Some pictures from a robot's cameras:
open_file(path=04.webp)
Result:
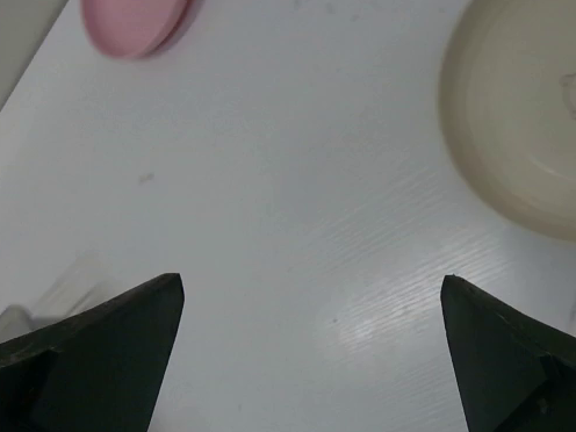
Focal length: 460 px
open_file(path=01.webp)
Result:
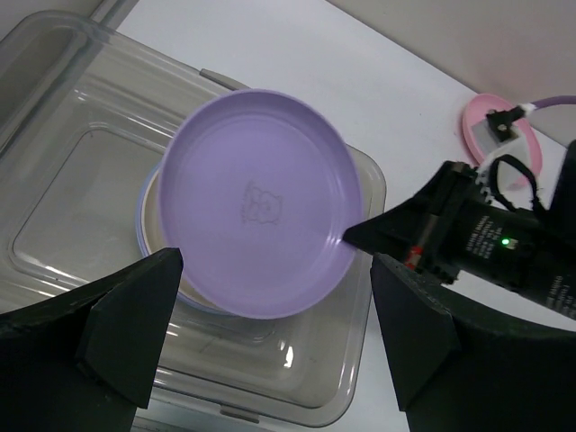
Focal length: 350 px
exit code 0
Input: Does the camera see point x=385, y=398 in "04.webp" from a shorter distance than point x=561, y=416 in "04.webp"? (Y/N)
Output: N
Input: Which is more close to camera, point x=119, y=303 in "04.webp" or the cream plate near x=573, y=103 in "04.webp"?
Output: point x=119, y=303 in "04.webp"
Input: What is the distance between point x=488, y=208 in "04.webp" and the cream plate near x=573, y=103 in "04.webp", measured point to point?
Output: 8.4 cm
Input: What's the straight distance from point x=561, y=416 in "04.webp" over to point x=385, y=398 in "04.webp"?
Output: 30.6 cm
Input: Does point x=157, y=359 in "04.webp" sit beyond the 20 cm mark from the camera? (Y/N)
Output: N
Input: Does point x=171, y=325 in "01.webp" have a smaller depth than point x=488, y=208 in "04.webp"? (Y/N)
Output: N
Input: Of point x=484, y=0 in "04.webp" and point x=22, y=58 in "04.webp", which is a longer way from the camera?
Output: point x=22, y=58 in "04.webp"
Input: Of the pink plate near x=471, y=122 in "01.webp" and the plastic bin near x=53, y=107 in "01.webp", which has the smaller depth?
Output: the plastic bin
